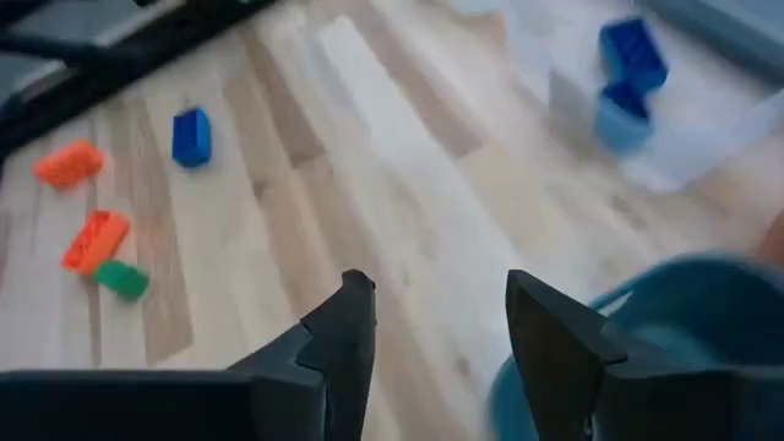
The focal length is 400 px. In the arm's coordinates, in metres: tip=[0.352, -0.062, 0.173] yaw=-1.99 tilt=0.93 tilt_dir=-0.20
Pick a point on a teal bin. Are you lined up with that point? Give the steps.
Teal bin: at (701, 306)
Going straight down, the gripper lands at: (493, 390)
Gap right in the picture ≈ 0.117 m
Gap up in the picture ≈ 0.032 m
Picture right, in the arm's axes = (cos(yaw), sin(yaw)) = (cos(-1.99), sin(-1.99)) = (-0.407, -0.913)
Picture up, in the arm's axes = (-sin(yaw), cos(yaw)) = (0.913, -0.407)
Move = gap right × picture right + gap up × picture up = 0.117 × (-0.407, -0.913) + 0.032 × (0.913, -0.407) = (-0.018, -0.120) m
New position = tip + move = (0.352, -0.062) + (-0.018, -0.120) = (0.334, -0.182) m
Distance to move = √((-0.018)² + (-0.120)²) = 0.121 m
Lined up (within 0.02 m)? 0.121 ≥ 0.02, so no
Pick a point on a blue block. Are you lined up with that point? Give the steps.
Blue block: at (191, 145)
Going straight down, the gripper lands at: (493, 390)
Gap right in the picture ≈ -0.275 m
Gap up in the picture ≈ 0.243 m
Picture right, in the arm's axes = (cos(yaw), sin(yaw)) = (cos(-1.99), sin(-1.99)) = (-0.407, -0.913)
Picture up, in the arm's axes = (-sin(yaw), cos(yaw)) = (0.913, -0.407)
Move = gap right × picture right + gap up × picture up = -0.275 × (-0.407, -0.913) + 0.243 × (0.913, -0.407) = (0.334, 0.152) m
New position = tip + move = (0.352, -0.062) + (0.334, 0.152) = (0.686, 0.090) m
Distance to move = √(0.334² + 0.152²) = 0.367 m
Lined up (within 0.02 m)? 0.367 ≥ 0.02, so no
